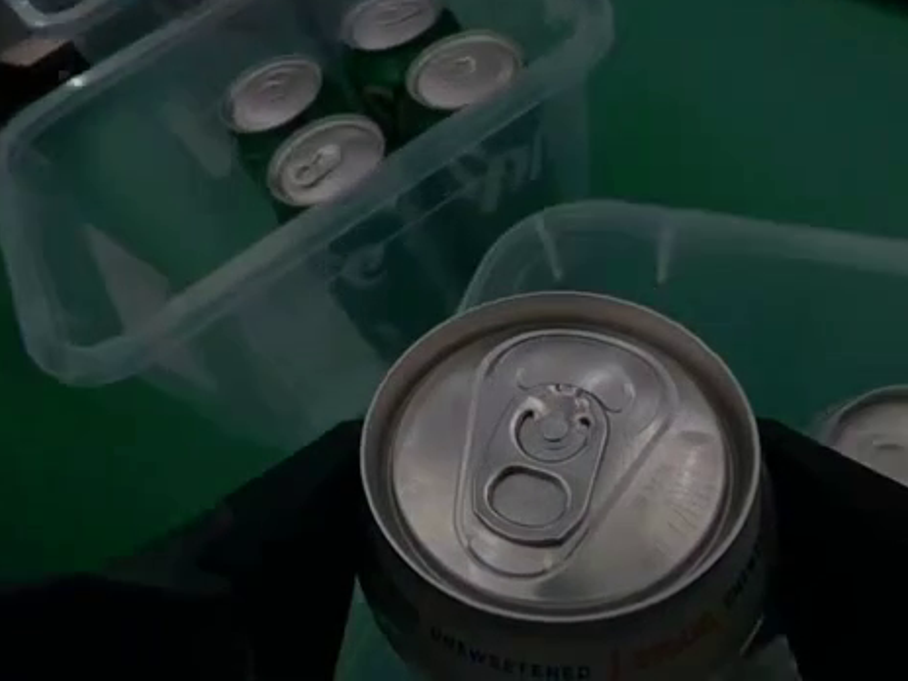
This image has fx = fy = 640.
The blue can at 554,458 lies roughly 1.9 centimetres from the fingertips.
